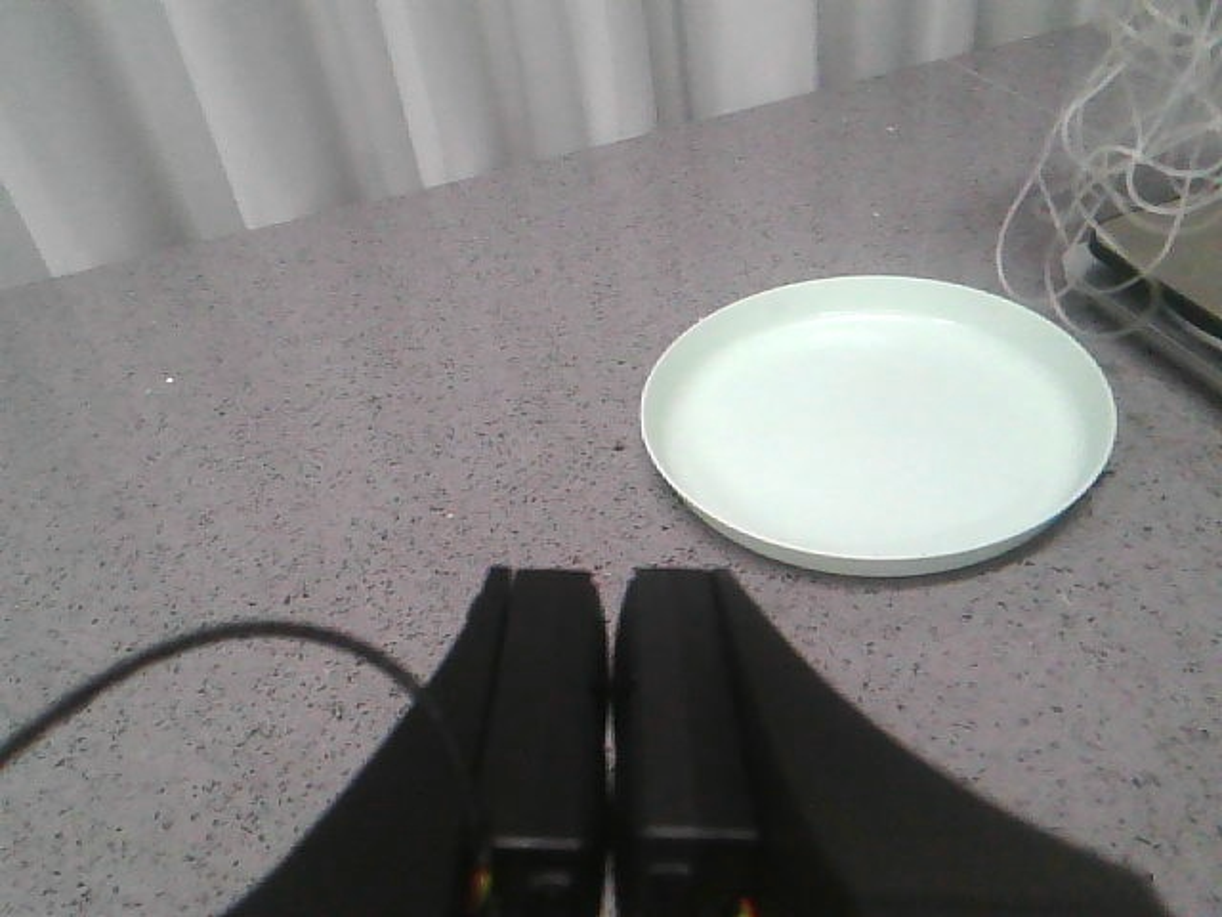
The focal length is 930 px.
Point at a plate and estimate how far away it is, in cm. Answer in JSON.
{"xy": [881, 419], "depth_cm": 40.3}
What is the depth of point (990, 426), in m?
0.388
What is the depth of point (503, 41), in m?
0.665
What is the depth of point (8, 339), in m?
0.589
